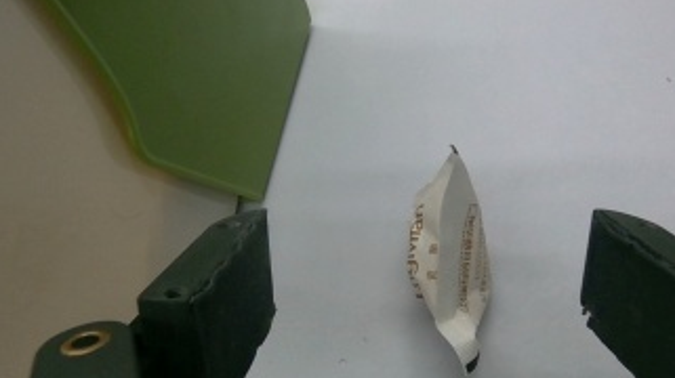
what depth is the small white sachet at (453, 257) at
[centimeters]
Approximately 13.6 centimeters.

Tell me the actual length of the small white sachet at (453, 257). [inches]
2.1 inches or so.

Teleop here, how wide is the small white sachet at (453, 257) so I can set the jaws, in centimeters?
About 2.7 centimeters across.

